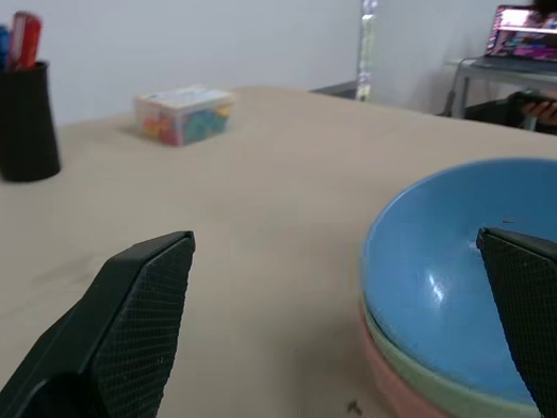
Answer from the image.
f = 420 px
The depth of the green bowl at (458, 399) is thirteen centimetres.
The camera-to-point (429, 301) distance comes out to twenty-two centimetres.
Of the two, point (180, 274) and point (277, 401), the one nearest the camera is point (180, 274).
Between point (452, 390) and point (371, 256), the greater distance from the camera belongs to point (371, 256).
